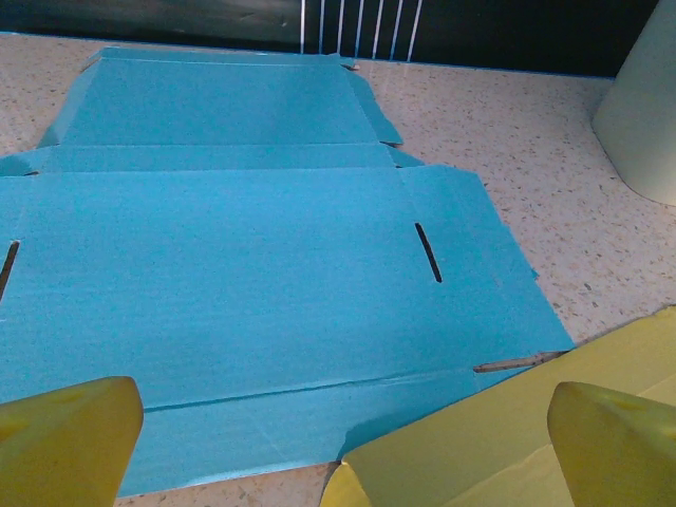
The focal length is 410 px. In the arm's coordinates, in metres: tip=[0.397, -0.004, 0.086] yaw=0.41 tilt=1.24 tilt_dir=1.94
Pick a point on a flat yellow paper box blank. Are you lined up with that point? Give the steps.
Flat yellow paper box blank: pixel (475, 449)
Going straight down, the gripper lands at: (322, 490)
Error right in the image ≈ 0.059 m
Error up in the image ≈ 0.015 m
Image right, in the arm's axes = (cos(yaw), sin(yaw)) = (cos(0.41), sin(0.41)) = (0.917, 0.399)
Image up, in the arm's axes = (-sin(yaw), cos(yaw)) = (-0.399, 0.917)
Move = error right × image right + error up × image up = 0.059 × (0.917, 0.399) + 0.015 × (-0.399, 0.917) = (0.048, 0.037) m
Goal = tip + move = (0.397, -0.004) + (0.048, 0.037) = (0.445, 0.033) m
Distance to move = √(0.048² + 0.037²) = 0.061 m
Lined up (within 0.02 m)? 0.061 ≥ 0.02, so no
